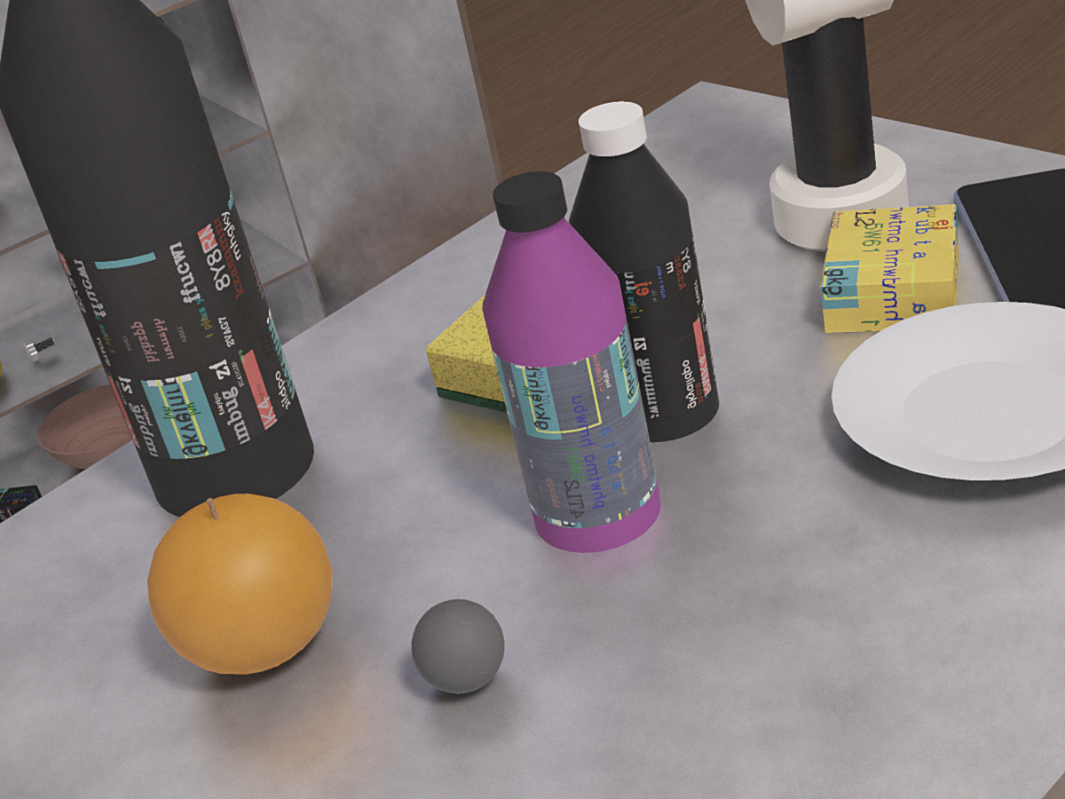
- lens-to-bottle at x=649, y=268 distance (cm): 78.6
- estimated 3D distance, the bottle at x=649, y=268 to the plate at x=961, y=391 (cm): 17.0
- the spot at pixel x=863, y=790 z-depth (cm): 63.0
